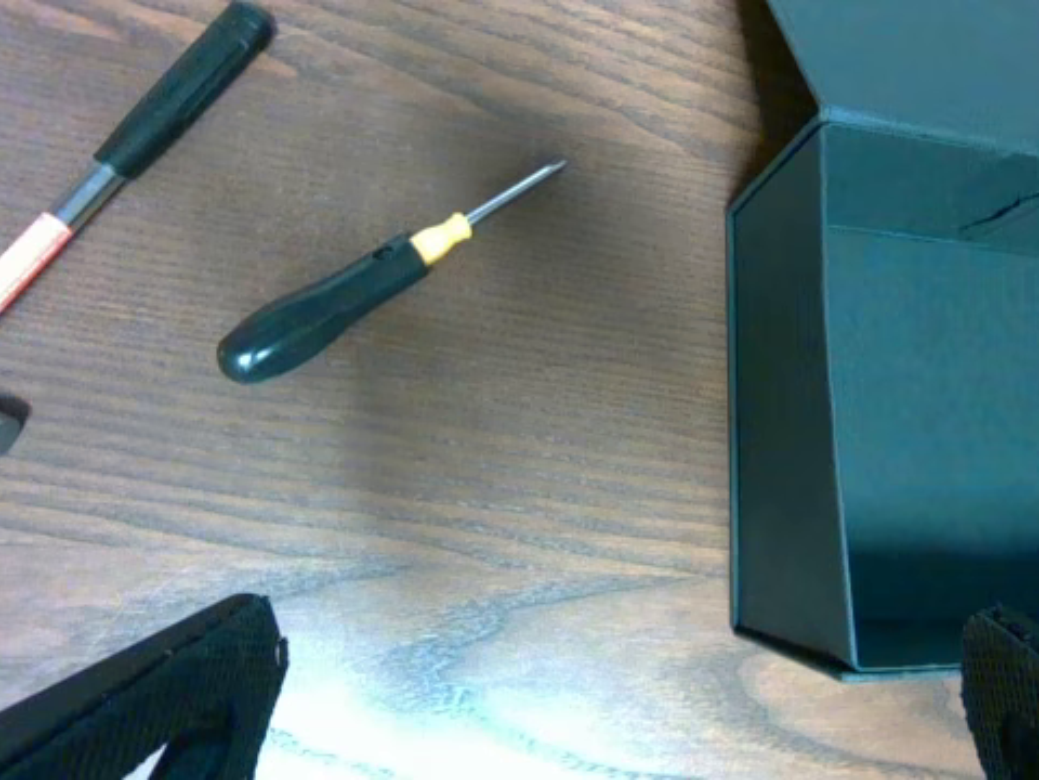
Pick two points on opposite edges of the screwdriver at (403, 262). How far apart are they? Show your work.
Real size ≈ 15.1 cm
Edge pixels: (224, 370), (563, 166)
Size in pixels = √((563 − 224)² + (370 − 166)²) = 396 px
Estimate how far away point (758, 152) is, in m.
0.323
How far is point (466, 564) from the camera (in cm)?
26.1
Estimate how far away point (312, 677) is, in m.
0.242
